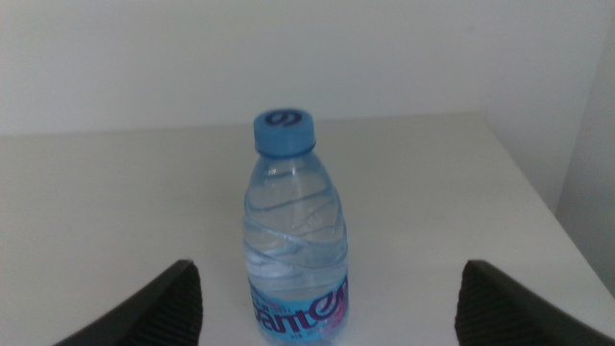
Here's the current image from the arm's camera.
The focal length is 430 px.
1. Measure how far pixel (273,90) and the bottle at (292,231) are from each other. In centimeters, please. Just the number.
36.8
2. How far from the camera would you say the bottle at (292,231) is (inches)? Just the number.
8.9
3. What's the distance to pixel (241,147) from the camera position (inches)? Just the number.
21.3
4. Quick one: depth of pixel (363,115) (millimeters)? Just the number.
584
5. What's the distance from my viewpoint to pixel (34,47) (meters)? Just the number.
0.537
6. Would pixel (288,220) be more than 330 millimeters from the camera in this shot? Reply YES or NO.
NO
